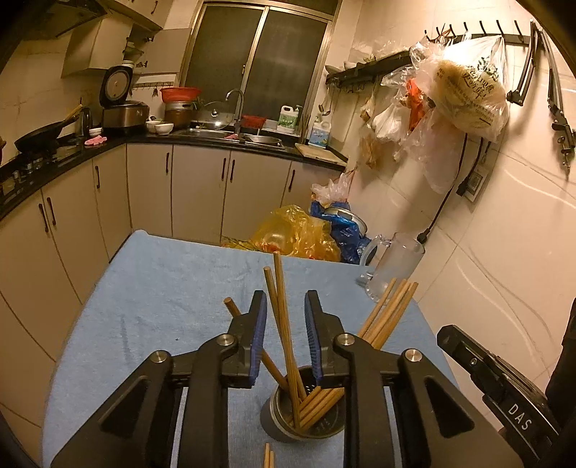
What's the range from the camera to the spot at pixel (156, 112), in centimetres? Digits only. 135.6
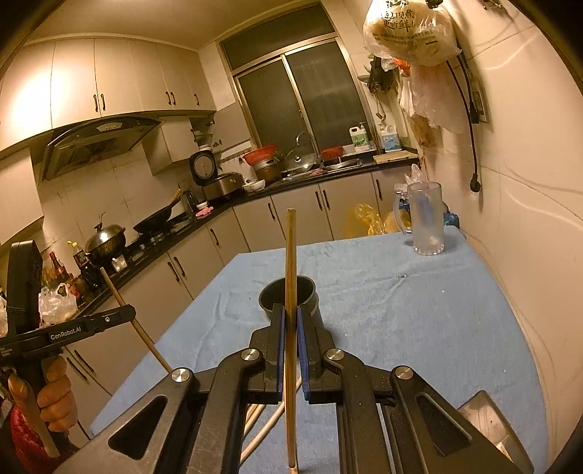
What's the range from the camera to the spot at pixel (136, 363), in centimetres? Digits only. 81.3
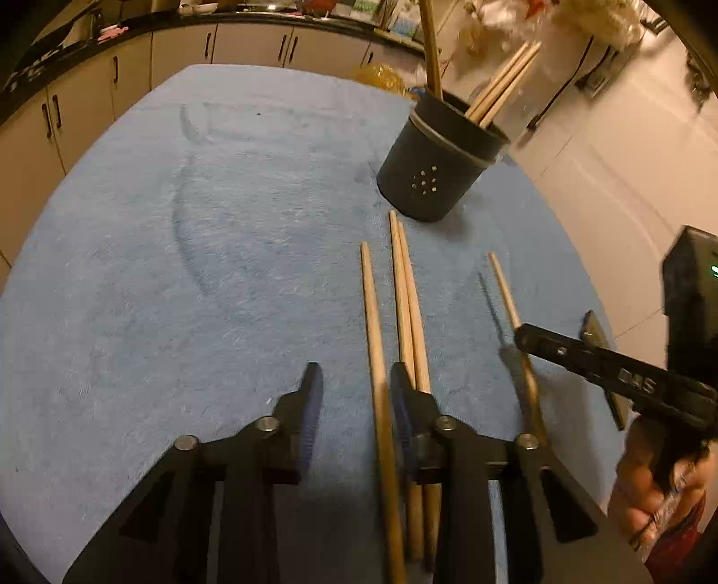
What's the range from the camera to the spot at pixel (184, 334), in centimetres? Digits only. 12.0
